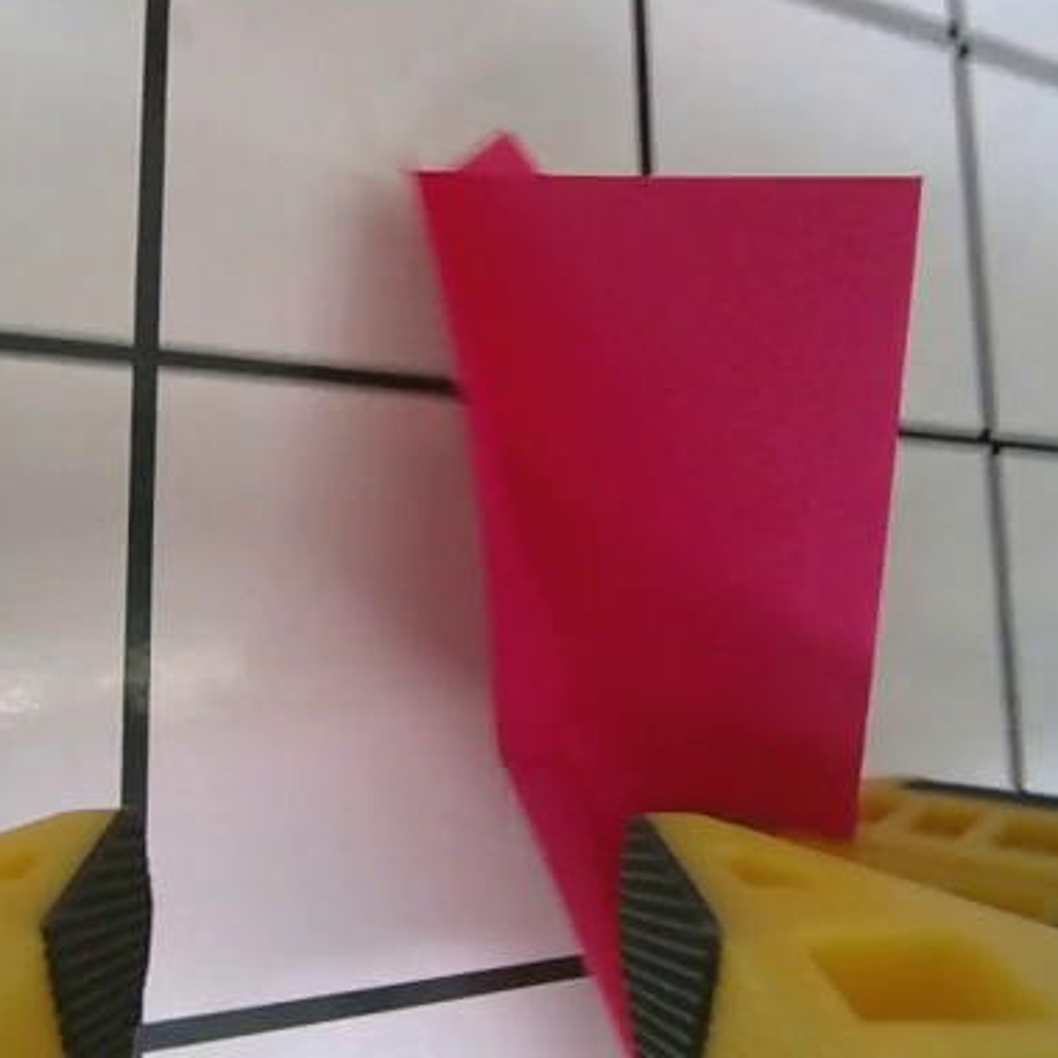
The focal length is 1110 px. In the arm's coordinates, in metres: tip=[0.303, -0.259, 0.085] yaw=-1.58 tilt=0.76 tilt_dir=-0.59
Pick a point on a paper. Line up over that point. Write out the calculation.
Paper: pixel (682, 456)
Going straight down, the gripper lands at: (136, 768)
Offset right in the picture ≈ 0.057 m
Offset up in the picture ≈ 0.043 m
Picture right, in the arm's axes = (cos(yaw), sin(yaw)) = (cos(-1.58), sin(-1.58)) = (-0.009, -1.000)
Picture up, in the arm's axes = (-sin(yaw), cos(yaw)) = (1.000, -0.009)
Move = offset right × picture right + offset up × picture up = 0.057 × (-0.009, -1.000) + 0.043 × (1.000, -0.009) = (0.042, -0.057) m
Target = tip + move = (0.303, -0.259) + (0.042, -0.057) = (0.345, -0.316) m
Length of the move = √(0.042² + (-0.057)²) = 0.071 m
Already lined up (within 0.02 m)? 0.071 ≥ 0.02, so no
